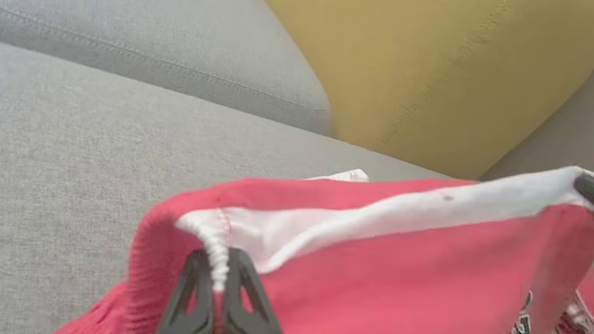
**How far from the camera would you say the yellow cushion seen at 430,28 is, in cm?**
66.1 centimetres

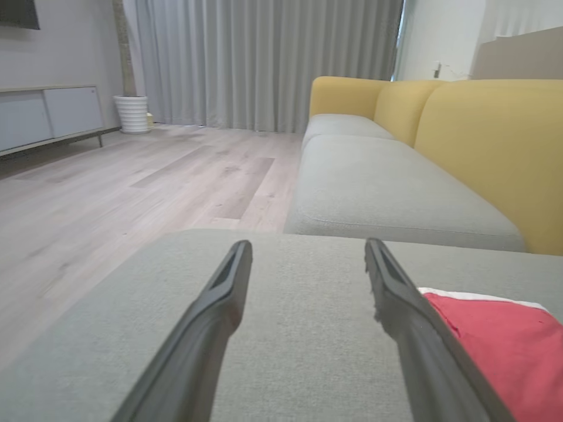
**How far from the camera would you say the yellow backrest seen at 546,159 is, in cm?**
62.3 centimetres

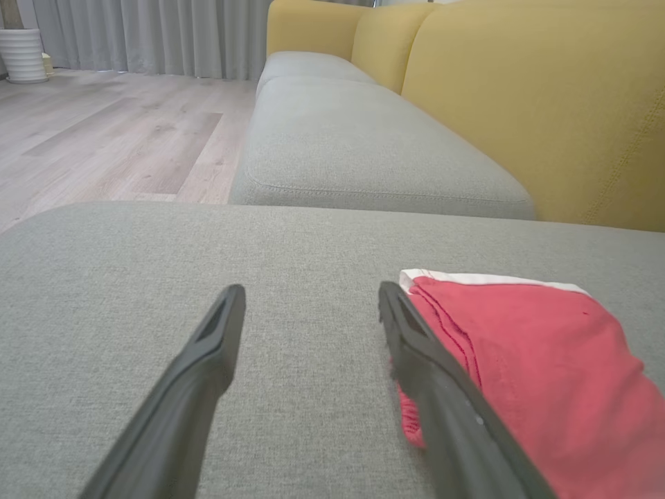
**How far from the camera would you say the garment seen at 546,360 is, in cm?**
17.8 centimetres

